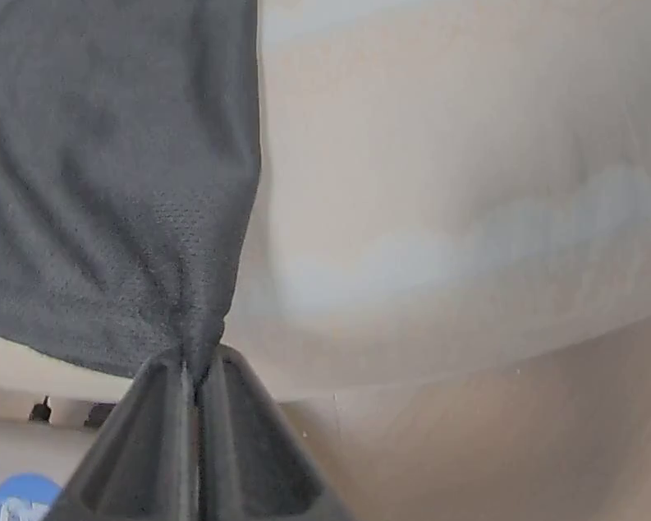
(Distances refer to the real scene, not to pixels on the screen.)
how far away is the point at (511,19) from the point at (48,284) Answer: That's roughly 15.9 cm.
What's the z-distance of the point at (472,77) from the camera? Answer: Roughly 11.3 cm from the viewpoint.
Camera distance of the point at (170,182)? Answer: Estimated at 11.0 cm.
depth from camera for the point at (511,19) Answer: 11.3 cm or so.
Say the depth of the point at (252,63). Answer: Roughly 11.3 cm from the viewpoint.
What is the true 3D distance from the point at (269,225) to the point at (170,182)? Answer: approx 3.0 cm
